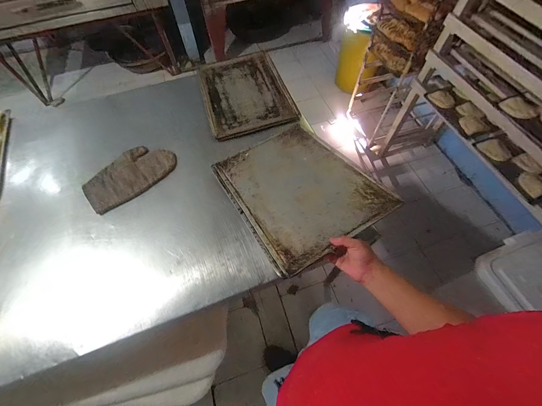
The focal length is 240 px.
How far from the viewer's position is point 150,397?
783mm

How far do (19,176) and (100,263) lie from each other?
50.0 cm

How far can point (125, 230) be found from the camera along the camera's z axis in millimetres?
730

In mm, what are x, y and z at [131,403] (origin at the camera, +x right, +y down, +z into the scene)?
(-454, 653, 772)

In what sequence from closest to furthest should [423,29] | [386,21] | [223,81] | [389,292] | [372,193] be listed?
[389,292], [372,193], [223,81], [423,29], [386,21]

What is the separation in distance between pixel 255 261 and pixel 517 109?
48.57 inches

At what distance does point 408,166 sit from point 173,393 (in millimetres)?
1953

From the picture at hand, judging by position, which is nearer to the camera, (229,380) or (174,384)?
(174,384)

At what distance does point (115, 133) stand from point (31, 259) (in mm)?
507

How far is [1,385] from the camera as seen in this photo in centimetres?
55.3

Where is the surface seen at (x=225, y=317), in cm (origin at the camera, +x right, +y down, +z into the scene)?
(-17.1, 42.9, 89.1)

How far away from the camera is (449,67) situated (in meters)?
1.160

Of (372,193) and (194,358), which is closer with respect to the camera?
(372,193)

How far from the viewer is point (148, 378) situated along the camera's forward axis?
0.798 metres

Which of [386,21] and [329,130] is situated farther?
[329,130]

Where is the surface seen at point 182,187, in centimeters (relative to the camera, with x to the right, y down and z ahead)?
(-29.4, -5.2, 79.3)

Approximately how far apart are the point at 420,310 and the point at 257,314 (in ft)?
3.529

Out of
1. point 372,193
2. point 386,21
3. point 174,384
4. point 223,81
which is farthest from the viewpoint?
point 386,21

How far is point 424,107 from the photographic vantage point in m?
1.797

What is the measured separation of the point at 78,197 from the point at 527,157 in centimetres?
167.7

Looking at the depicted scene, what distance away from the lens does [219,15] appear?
7.073 ft

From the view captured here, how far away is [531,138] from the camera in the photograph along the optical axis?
89.8cm

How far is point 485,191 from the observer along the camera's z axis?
61.31 inches
